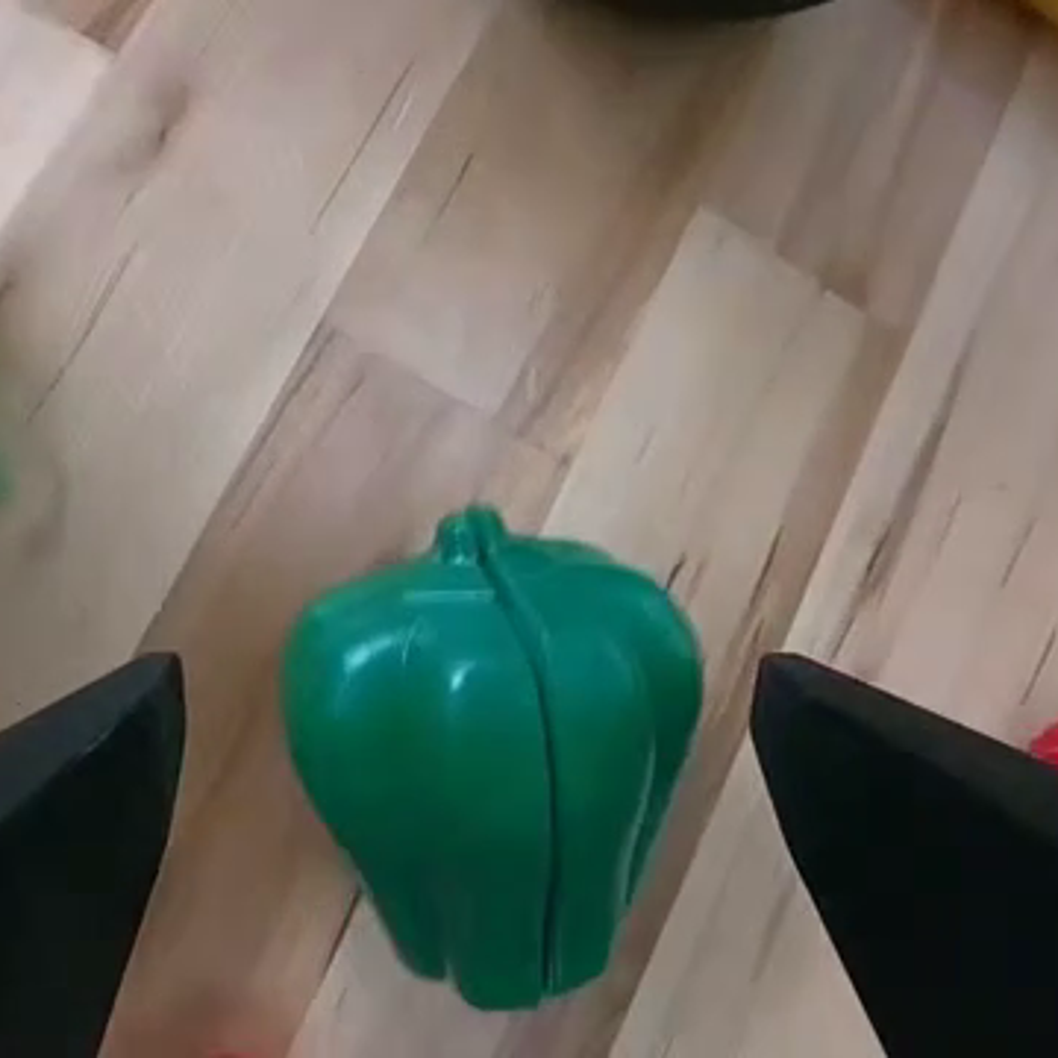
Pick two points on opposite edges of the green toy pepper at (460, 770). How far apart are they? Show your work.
Physical size ≈ 5.0 cm
Edges: (394, 945), (548, 538)
Size in the image = √((548 - 394)² + (945 - 538)²) = 435 px
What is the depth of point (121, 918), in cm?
8.8
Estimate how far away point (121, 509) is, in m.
0.132
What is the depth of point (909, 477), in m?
0.160
